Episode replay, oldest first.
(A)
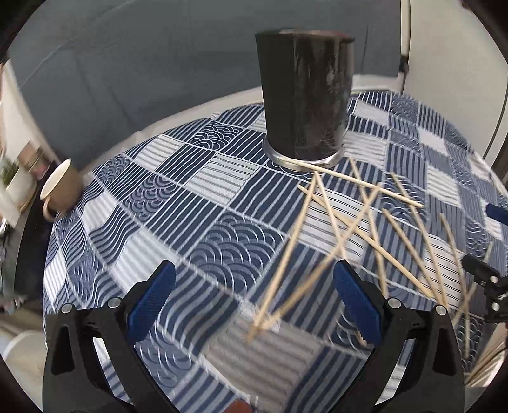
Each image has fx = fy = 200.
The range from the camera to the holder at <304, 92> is one hundred sixty-four millimetres.
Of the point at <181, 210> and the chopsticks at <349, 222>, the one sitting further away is the point at <181, 210>.
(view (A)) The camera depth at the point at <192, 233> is one hundred ninety-seven millimetres.
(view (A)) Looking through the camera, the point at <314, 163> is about two hundred twenty-eight millimetres away.
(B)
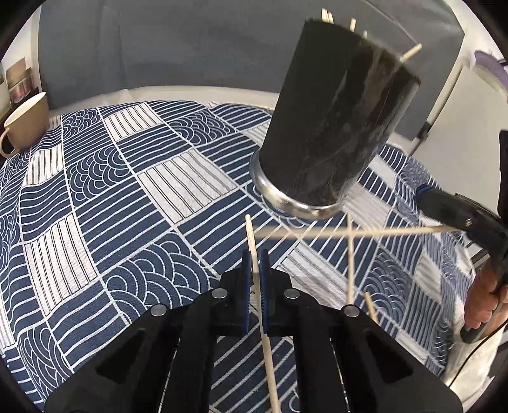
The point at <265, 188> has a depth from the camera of one hundred eighty-nine millimetres.
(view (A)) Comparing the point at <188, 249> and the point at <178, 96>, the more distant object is the point at <178, 96>.
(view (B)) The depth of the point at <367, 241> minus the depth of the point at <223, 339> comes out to eighty-two millimetres.
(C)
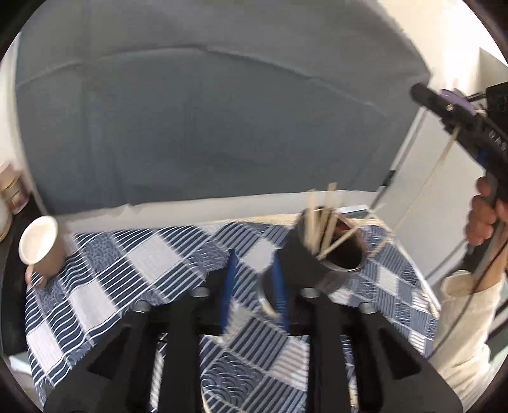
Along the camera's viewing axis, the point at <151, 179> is three hundred fifty-four millimetres out.
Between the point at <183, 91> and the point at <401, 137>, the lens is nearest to the point at <183, 91>.
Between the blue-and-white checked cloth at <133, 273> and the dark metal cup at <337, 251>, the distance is three hundred twenty-four millimetres.
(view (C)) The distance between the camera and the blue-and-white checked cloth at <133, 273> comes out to two hundred seventy millimetres.
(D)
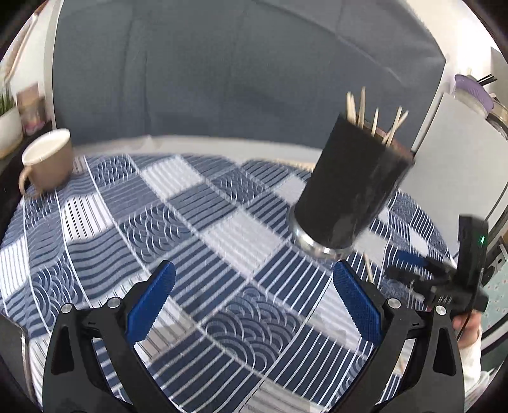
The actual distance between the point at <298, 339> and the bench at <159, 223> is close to one hundred ninety-six millimetres.
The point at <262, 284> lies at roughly one hundred ninety-two millimetres from the camera.
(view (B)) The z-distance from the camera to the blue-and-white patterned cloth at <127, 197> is one hundred forty-nine millimetres.
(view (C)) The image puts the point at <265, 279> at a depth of two hundred seventy-seven millimetres.
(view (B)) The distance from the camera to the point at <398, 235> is two hundred six millimetres.
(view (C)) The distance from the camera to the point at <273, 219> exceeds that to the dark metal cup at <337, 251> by two hundred eight millimetres.
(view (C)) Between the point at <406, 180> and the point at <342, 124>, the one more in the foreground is the point at <342, 124>.
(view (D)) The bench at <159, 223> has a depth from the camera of two hundred eleven millimetres.
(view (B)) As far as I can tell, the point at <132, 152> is one hundred eighty-three millimetres from the camera.
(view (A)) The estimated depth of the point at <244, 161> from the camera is two hundred fifty-seven millimetres.
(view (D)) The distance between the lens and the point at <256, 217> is two hundred sixty-two millimetres.
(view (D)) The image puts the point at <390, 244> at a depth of two hundred ninety-nine millimetres.
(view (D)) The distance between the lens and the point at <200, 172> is two hundred ninety-nine millimetres.
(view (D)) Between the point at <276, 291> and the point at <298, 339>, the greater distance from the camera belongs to the point at <276, 291>.
